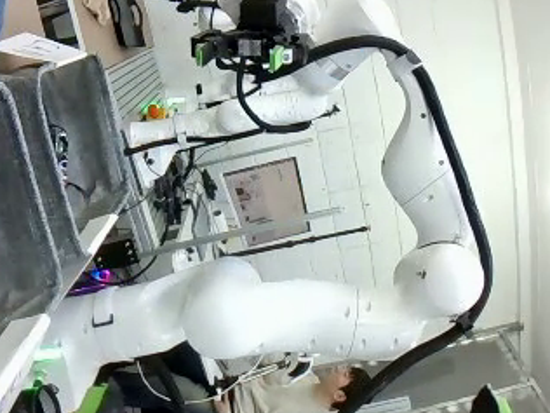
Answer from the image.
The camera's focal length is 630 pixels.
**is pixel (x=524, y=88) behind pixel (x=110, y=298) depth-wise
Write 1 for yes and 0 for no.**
1

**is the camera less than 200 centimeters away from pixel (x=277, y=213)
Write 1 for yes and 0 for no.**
0

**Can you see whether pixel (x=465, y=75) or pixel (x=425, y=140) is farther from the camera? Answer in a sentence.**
Of pixel (x=465, y=75) and pixel (x=425, y=140), the more remote from the camera is pixel (x=465, y=75).

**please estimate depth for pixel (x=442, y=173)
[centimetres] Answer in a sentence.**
Measured from the camera, pixel (x=442, y=173) is 90.6 centimeters away.

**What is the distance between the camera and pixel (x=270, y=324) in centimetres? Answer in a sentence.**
Pixel (x=270, y=324) is at a depth of 88.1 centimeters.

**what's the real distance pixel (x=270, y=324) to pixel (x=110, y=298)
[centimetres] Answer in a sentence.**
A string stretched from pixel (x=270, y=324) to pixel (x=110, y=298) would measure 24.5 centimeters.

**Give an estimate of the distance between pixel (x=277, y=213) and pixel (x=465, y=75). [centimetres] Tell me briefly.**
Straight-line distance, pixel (x=277, y=213) to pixel (x=465, y=75): 149.4 centimeters.

